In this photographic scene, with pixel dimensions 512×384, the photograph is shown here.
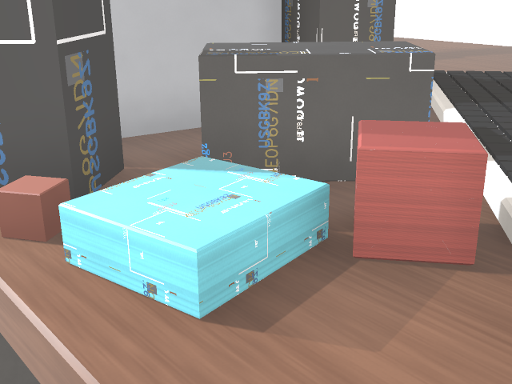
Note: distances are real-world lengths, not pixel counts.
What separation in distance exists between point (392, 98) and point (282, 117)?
6.2 cm

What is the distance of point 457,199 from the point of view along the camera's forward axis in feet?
0.777

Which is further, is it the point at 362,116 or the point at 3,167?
the point at 362,116

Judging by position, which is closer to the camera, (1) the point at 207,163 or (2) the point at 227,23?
(1) the point at 207,163

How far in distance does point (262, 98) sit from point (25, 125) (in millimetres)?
124

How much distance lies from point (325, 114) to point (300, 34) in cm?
16.8

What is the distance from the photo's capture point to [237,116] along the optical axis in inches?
13.19

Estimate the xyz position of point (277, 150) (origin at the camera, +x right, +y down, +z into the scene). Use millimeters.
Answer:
(12, -23, 342)

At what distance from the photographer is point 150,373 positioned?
7.12 inches

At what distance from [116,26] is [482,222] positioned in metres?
0.279

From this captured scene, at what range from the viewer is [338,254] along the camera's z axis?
0.845 feet

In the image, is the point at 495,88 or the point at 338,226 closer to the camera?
the point at 338,226

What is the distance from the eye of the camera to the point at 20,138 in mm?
303

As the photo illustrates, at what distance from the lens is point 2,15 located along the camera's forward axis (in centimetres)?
28.3

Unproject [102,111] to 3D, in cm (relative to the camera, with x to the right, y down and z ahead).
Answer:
(-8.6, -4.5, 33.8)

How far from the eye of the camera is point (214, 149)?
0.341 metres

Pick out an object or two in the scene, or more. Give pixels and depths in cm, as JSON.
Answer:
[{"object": "box", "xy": [306, 101], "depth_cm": 33.3}, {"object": "block", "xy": [418, 191], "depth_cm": 23.8}]

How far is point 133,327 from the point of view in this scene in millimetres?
205
